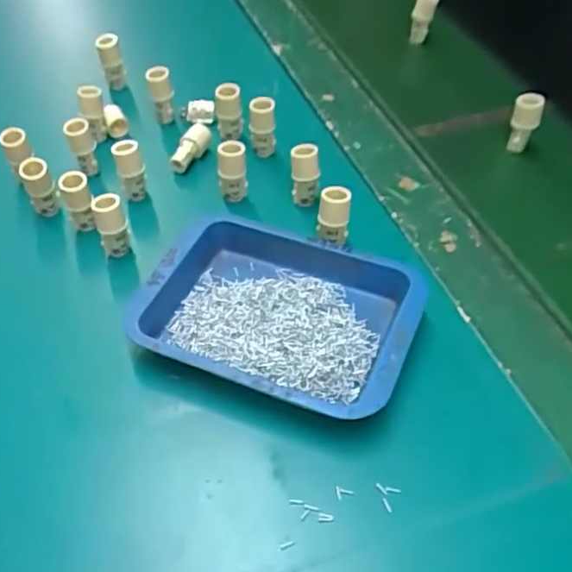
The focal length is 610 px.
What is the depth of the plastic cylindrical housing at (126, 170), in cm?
44.4
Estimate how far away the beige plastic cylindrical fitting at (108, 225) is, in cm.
41.3
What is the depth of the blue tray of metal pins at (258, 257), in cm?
36.4
